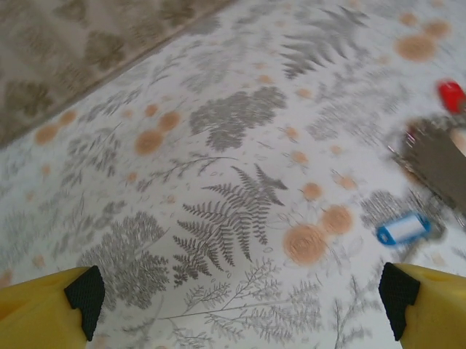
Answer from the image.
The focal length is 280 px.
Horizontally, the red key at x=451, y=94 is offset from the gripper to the right.
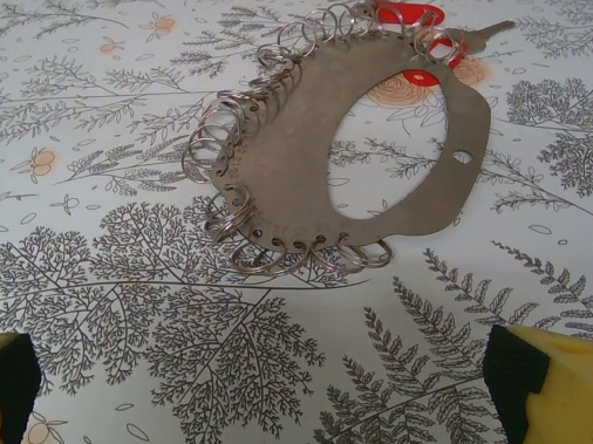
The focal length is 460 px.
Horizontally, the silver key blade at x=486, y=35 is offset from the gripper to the right.
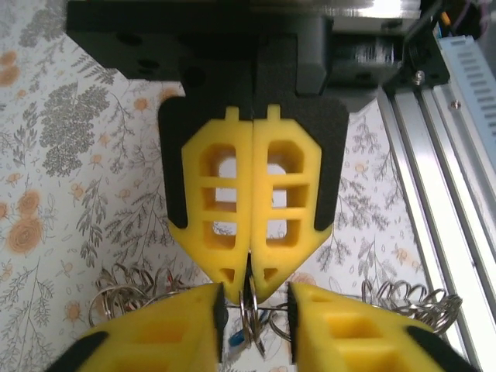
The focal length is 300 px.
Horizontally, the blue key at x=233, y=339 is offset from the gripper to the left.
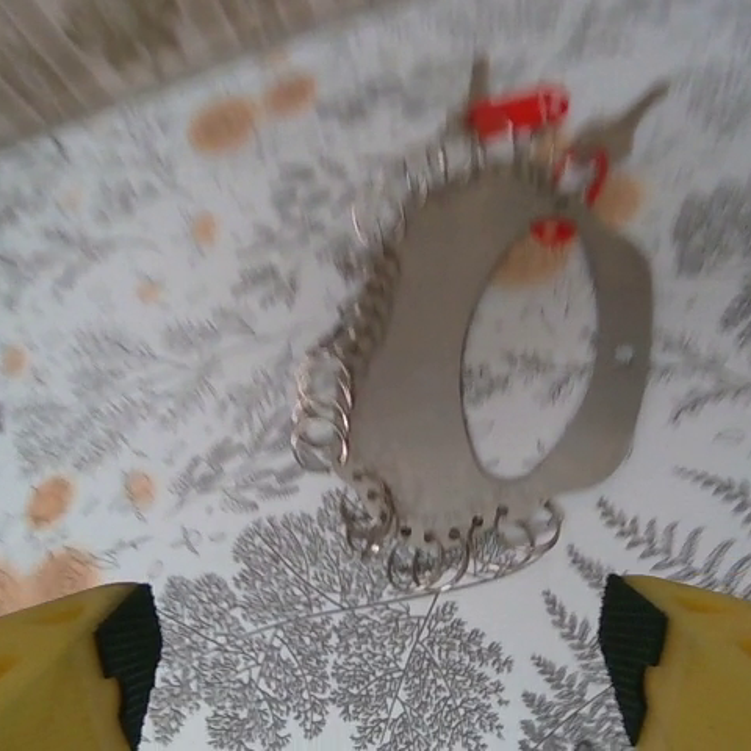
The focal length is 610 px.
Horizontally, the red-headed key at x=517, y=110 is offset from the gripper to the right.
